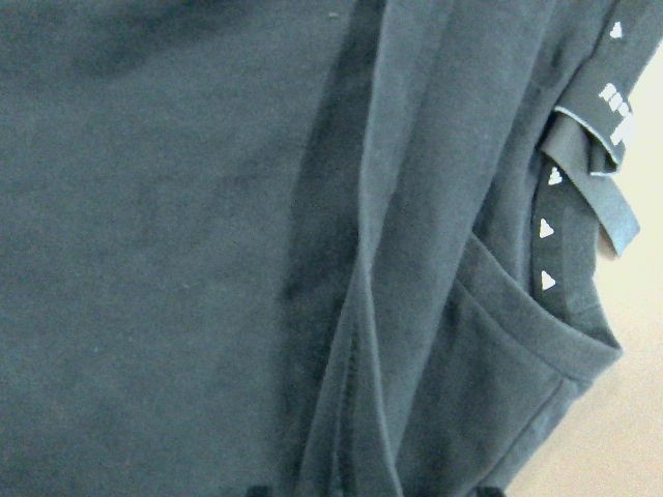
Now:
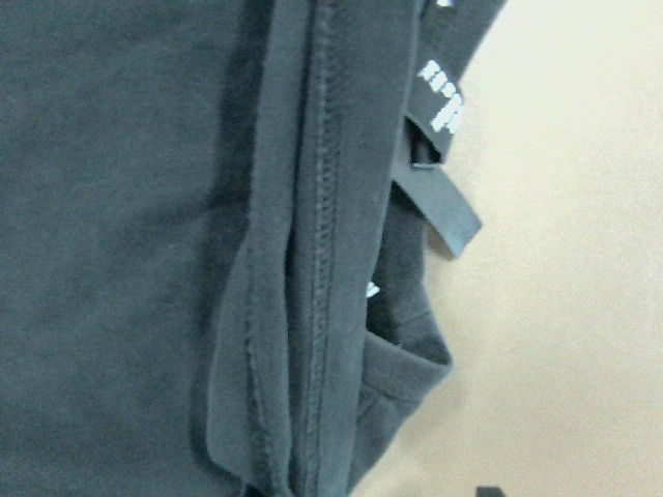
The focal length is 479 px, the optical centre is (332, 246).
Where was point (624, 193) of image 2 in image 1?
out of view
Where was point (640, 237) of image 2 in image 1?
out of view
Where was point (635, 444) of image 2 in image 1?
out of view
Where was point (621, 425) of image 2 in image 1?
out of view
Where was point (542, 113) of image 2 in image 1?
out of view
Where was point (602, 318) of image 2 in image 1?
out of view
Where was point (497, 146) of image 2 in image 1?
out of view
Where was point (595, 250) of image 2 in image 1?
out of view
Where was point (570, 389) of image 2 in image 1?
out of view
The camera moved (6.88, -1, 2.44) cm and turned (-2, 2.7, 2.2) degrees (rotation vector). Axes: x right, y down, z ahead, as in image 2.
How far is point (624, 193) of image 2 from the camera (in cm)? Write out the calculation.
In image 1: out of view, so can't triangulate
Depth by eye: about 18.4 cm
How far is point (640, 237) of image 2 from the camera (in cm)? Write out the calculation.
In image 1: out of view, so can't triangulate
Depth by eye: about 18.7 cm
